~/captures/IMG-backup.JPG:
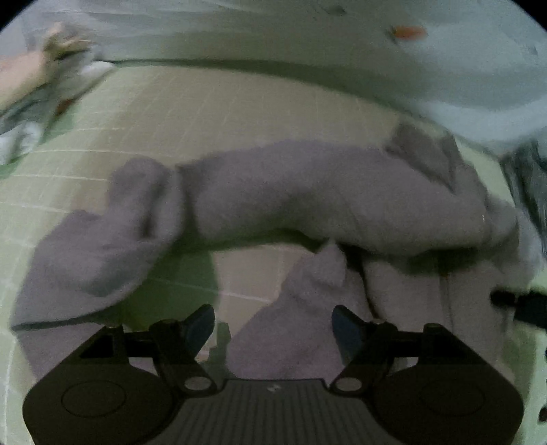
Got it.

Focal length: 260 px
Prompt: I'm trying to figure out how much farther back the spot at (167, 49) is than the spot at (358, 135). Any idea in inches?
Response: 2.6 inches

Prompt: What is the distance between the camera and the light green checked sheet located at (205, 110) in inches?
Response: 11.2 inches

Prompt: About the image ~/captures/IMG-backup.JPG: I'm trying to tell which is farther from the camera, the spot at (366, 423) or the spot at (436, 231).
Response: the spot at (436, 231)

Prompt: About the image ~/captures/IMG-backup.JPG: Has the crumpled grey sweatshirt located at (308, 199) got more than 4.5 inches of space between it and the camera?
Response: yes

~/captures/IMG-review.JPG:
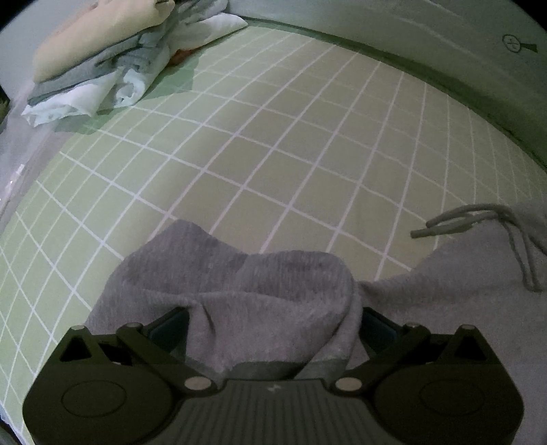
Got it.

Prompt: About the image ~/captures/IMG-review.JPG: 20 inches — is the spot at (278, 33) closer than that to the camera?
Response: yes

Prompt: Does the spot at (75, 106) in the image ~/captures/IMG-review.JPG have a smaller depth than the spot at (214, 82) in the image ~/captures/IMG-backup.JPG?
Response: yes

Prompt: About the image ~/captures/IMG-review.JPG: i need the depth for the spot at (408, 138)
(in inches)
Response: 8.0 inches

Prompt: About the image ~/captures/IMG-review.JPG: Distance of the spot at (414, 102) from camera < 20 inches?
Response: yes

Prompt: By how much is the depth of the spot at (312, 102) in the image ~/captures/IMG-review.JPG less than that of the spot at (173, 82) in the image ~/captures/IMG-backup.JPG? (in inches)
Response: 4.0 inches

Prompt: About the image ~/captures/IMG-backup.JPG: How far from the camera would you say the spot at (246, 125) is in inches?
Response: 10.8 inches

